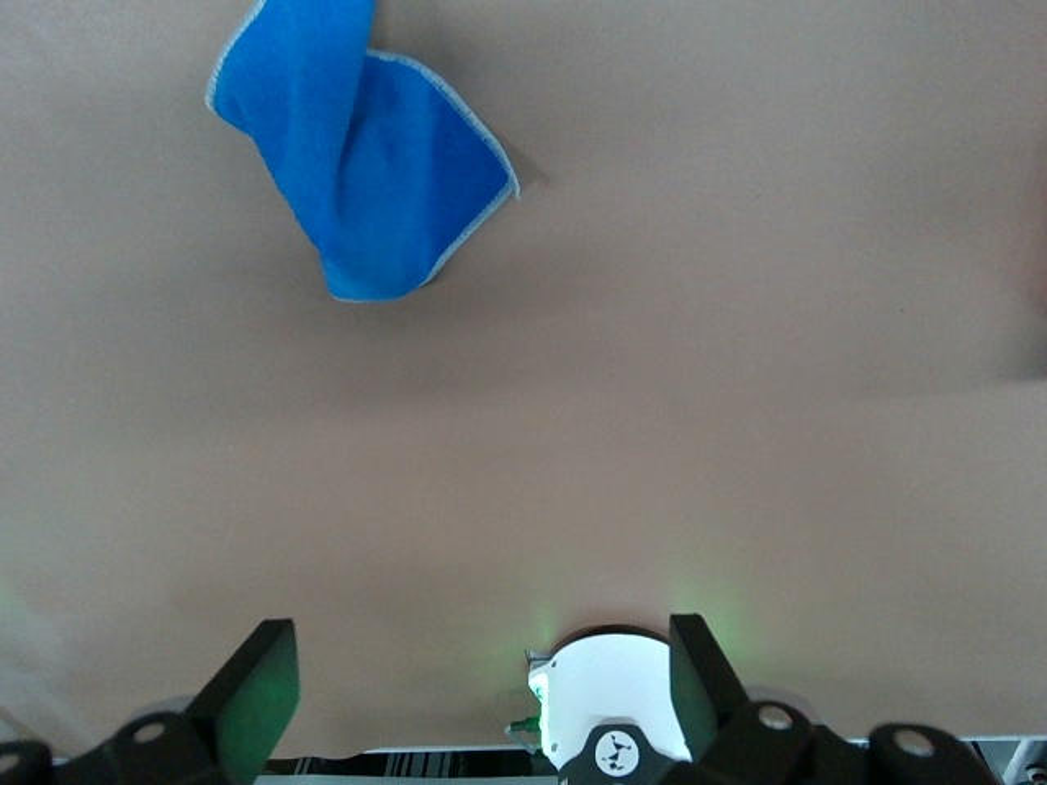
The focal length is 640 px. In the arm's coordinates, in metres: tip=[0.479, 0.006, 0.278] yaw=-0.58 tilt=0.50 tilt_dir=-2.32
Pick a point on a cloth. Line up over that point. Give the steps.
Cloth: at (386, 170)
Where the gripper would land: (546, 229)
Offset right in the picture ~ -0.086 m
Offset up in the picture ~ 0.045 m
Picture right, in the arm's axes = (cos(yaw), sin(yaw)) = (cos(-0.58), sin(-0.58)) = (0.836, -0.548)
Picture up, in the arm's axes = (-sin(yaw), cos(yaw)) = (0.548, 0.836)
Move = offset right * picture right + offset up * picture up = -0.086 * (0.836, -0.548) + 0.045 * (0.548, 0.836) = (-0.047, 0.085) m
Goal = tip + move = (0.479, 0.006) + (-0.047, 0.085) = (0.432, 0.091) m
Length of the move = sqrt((-0.047)**2 + 0.085**2) = 0.097 m
Already lined up (within 0.02 m)? 0.097 >= 0.02, so no
